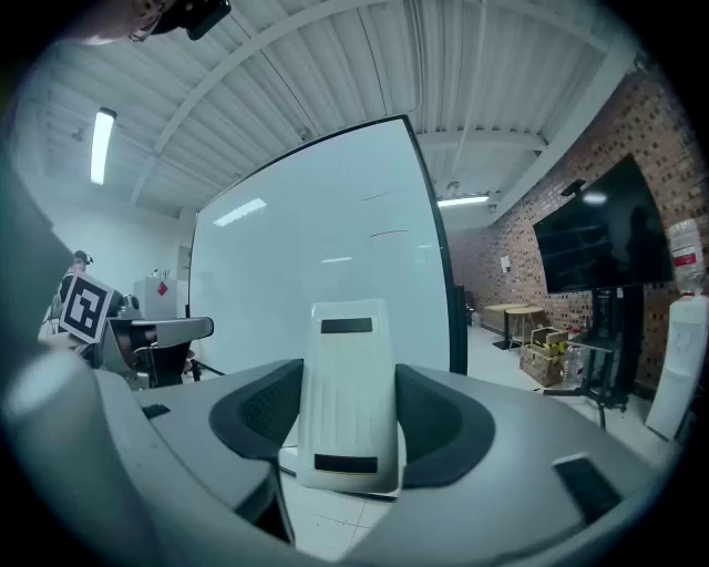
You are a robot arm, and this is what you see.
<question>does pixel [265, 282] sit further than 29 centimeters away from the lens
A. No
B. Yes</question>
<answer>B</answer>
